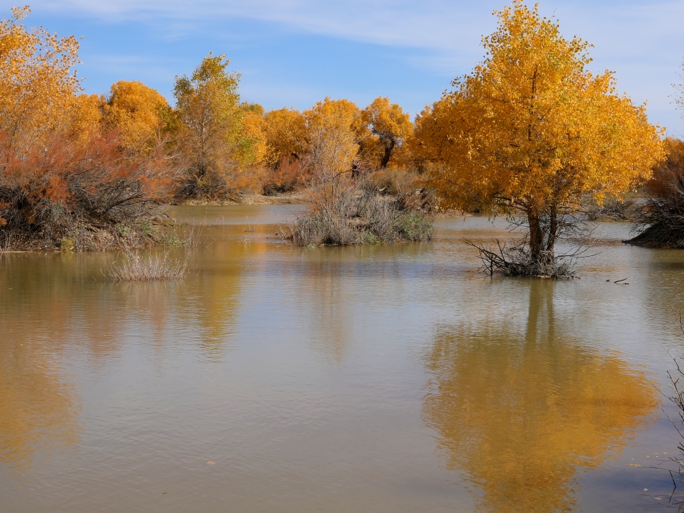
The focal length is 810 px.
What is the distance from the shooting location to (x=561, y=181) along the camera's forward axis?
1554 centimetres

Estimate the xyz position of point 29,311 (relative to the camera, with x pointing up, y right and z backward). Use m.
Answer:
(-0.81, -4.60, -12.06)

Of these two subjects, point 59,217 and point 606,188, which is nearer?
point 606,188

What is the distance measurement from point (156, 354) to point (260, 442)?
3.35 meters

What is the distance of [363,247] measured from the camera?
24133 millimetres

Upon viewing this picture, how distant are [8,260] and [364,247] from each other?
32.1 ft

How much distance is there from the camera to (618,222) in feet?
123

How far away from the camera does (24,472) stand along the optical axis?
5.63 m

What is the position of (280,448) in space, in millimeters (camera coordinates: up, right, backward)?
(-1457, -460, -6133)

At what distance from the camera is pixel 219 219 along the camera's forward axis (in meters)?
36.9

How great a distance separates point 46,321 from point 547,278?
32.8 ft

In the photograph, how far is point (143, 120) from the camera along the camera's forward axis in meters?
67.2

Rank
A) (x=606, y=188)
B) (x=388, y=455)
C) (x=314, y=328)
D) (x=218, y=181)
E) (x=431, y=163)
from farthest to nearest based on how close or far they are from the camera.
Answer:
(x=218, y=181)
(x=431, y=163)
(x=606, y=188)
(x=314, y=328)
(x=388, y=455)

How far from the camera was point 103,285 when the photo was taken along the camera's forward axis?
595 inches

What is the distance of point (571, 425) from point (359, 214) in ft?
62.4

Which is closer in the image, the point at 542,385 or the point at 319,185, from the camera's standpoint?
the point at 542,385

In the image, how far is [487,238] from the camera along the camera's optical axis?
2802cm

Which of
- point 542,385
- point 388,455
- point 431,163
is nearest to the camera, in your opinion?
point 388,455

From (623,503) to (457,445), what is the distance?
4.76 feet

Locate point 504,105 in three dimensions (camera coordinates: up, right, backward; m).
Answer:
(2.92, 3.15, -15.43)

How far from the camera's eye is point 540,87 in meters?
15.2

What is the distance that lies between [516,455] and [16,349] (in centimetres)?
613

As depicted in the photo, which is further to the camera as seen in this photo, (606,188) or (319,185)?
(319,185)
